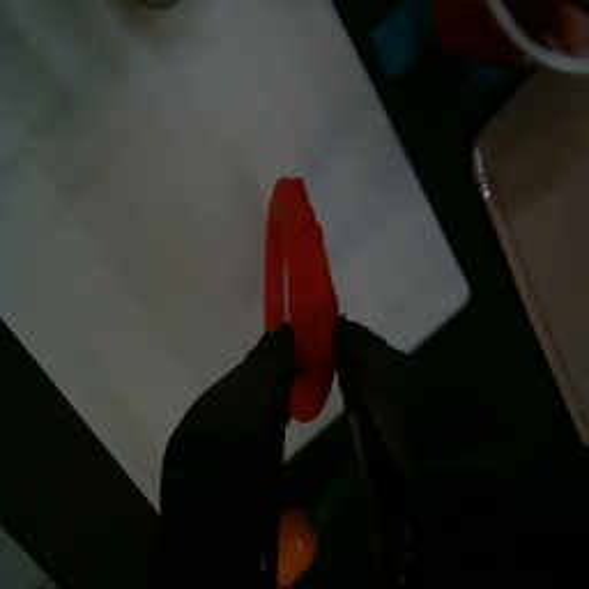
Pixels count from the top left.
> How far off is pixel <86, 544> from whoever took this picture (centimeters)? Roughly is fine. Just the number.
28
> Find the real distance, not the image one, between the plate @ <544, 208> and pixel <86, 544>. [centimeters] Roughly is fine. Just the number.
38
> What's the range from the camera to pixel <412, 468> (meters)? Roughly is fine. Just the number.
0.07
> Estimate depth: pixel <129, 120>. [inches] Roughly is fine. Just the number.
9
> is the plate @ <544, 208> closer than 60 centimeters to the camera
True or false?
True.
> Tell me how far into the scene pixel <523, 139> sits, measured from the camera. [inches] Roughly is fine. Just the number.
9
